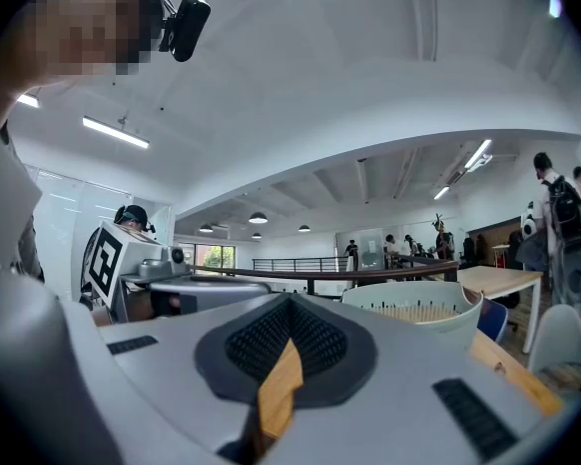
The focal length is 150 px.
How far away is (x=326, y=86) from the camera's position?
1.418 meters

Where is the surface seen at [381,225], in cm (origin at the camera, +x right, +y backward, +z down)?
(367.9, -549.5, -24.5)

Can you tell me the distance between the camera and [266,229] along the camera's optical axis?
7207mm

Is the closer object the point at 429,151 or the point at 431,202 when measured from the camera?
the point at 429,151

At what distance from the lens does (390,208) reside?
538.0 centimetres

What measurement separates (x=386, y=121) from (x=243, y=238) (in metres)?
6.107

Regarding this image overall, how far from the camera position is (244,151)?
6.560 ft

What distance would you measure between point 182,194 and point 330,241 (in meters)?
5.464

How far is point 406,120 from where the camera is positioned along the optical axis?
0.928 metres

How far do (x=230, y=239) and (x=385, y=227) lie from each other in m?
6.288

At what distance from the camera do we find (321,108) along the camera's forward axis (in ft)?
4.652

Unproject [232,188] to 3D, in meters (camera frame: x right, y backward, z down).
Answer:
(-0.799, -1.939, -0.590)

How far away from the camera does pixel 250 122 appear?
208.4cm

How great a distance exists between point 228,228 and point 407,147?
6025 millimetres

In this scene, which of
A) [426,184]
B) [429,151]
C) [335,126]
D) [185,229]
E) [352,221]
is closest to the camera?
[335,126]

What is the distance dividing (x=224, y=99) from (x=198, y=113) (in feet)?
1.897

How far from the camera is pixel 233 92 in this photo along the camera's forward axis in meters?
1.691

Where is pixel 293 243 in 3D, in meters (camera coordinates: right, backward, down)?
(0.153, -6.783, 0.498)

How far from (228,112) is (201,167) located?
1.225 metres

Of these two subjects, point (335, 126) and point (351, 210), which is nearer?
point (335, 126)

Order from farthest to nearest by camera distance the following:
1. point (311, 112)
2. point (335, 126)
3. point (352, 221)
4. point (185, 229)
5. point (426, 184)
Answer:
point (352, 221), point (185, 229), point (426, 184), point (311, 112), point (335, 126)

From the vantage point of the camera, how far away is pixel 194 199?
2.528 metres
